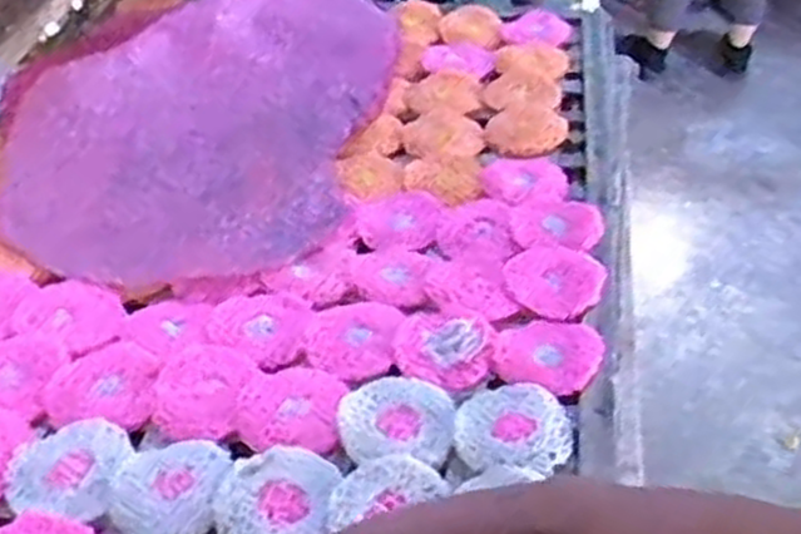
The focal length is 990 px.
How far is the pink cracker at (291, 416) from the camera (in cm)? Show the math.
Edges: (241, 393), (348, 392)
Real span ≈ 7.2 cm
Span in pixels = sqrt((348 - 241)^2 + (393 - 392)^2) = 107 px
Depth = focal length * real span / span in pixels = 990 * 7.2 / 107 = 66.6 cm
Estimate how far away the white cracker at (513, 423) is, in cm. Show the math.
Edges: (454, 429), (572, 429)
Real span ≈ 7.7 cm
Span in pixels = 572 - 454 = 118 px
Depth = focal length * real span / span in pixels = 990 * 7.7 / 118 = 64.6 cm
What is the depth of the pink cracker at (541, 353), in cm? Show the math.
Edges: (492, 358), (603, 358)
Real span ≈ 8.0 cm
Span in pixels = 603 - 492 = 111 px
Depth = focal length * real span / span in pixels = 990 * 8.0 / 111 = 71.4 cm
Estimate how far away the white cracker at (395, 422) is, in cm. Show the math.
Edges: (336, 419), (454, 419)
Real span ≈ 7.8 cm
Span in pixels = 454 - 336 = 118 px
Depth = focal length * real span / span in pixels = 990 * 7.8 / 118 = 65.4 cm
